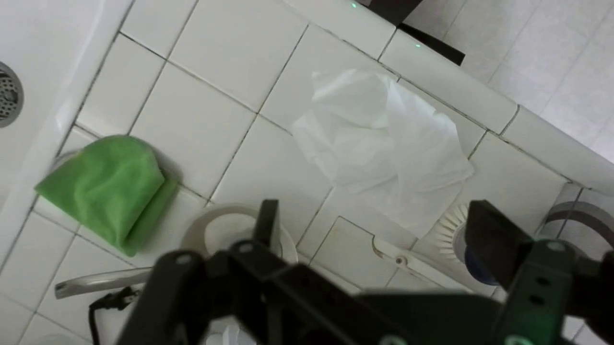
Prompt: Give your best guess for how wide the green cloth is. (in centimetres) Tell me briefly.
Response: The green cloth is approximately 11.5cm in width.

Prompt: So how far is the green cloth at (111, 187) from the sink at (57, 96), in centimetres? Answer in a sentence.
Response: A straight line from the green cloth to the sink would be 11.6cm long.

